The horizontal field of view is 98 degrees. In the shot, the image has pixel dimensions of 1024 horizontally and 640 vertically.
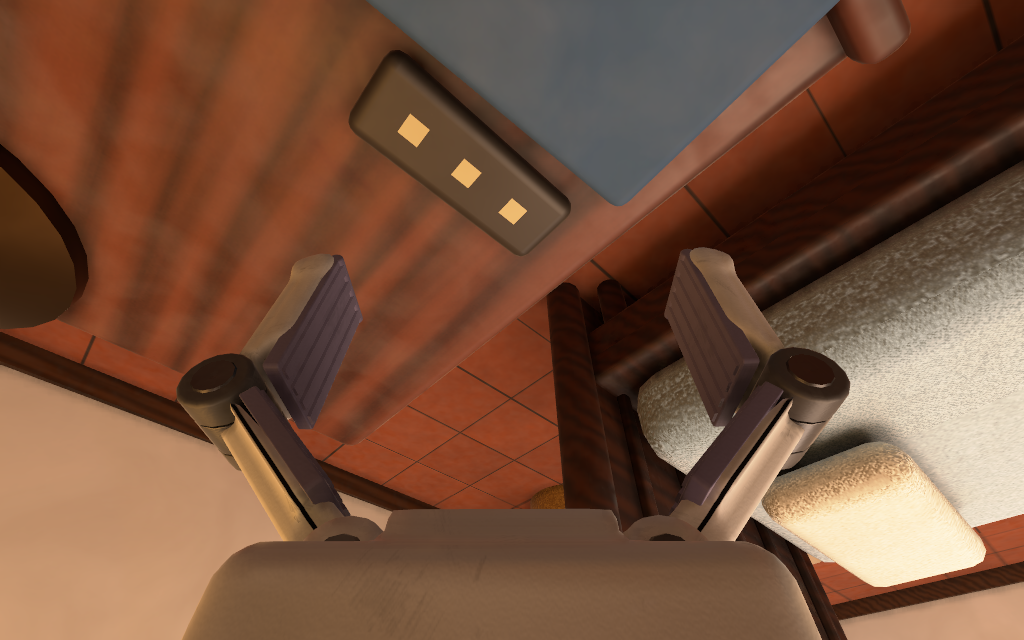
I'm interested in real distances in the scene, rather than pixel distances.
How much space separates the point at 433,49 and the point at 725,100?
14.0 centimetres

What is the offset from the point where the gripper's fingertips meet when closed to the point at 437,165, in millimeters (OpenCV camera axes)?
(-41, -74, 110)

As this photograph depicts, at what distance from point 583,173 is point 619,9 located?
73 mm

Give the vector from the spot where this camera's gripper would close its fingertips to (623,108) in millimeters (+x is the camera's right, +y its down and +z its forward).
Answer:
(55, -92, 81)

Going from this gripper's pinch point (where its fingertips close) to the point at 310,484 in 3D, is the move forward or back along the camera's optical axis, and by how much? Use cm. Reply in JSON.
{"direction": "back", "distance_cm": 6.1}

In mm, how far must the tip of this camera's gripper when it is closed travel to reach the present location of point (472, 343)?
231

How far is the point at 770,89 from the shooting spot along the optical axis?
23.7 centimetres

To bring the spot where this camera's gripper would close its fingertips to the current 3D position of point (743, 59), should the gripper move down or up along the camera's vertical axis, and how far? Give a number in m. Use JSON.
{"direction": "up", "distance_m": 0.108}

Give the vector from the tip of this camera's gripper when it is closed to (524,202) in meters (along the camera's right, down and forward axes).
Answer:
(0.007, -0.058, 0.125)

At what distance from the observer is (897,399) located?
764 mm

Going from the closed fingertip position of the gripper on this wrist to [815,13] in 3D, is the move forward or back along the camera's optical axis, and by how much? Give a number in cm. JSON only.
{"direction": "forward", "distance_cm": 5.6}

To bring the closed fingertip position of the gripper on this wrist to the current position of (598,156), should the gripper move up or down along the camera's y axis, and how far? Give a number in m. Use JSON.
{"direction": "up", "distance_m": 0.074}

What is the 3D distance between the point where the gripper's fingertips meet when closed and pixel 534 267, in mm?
180

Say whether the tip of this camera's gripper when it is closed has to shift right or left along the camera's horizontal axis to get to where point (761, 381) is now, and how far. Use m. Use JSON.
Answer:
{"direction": "right", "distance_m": 0.053}

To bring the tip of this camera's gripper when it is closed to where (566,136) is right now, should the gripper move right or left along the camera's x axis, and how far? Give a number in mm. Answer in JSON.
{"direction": "right", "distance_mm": 28}

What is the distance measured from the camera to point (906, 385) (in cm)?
74.0

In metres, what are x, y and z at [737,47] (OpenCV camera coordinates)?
(0.101, -0.122, 0.200)

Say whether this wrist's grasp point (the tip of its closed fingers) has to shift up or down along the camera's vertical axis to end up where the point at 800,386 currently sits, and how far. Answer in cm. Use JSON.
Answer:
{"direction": "down", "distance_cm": 2.4}

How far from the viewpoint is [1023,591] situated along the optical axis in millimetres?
2616

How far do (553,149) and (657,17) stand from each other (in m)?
0.071
